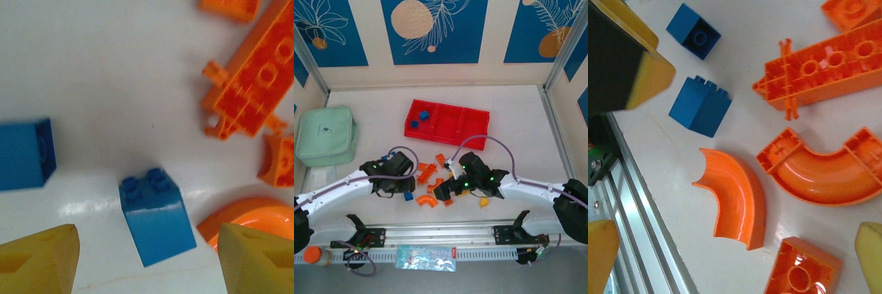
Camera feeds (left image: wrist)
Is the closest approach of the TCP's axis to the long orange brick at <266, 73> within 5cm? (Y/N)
N
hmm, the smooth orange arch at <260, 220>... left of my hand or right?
Going by the photo, right.
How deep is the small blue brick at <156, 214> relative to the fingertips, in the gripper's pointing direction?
2.8cm more.
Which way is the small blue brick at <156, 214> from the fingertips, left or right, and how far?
Something like 0.5cm right.
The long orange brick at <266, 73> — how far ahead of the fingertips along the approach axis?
The long orange brick at <266, 73>: 6.6cm.
